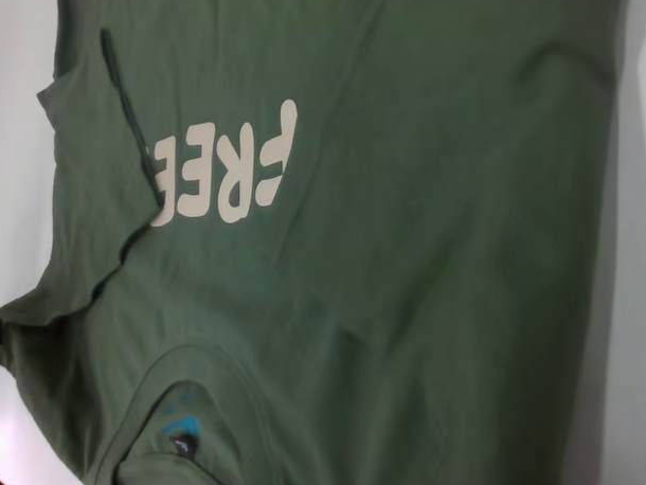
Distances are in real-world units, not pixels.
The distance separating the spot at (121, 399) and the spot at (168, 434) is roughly 79 mm.
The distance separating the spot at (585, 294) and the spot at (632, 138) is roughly 46 mm.
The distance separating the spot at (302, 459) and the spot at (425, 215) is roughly 117 mm.
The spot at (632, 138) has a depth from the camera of 182 mm.
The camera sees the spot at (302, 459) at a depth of 270 mm.
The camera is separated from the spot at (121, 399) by 413 mm.
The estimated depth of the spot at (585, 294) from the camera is 185 mm.
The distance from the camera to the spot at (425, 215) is 229 mm.
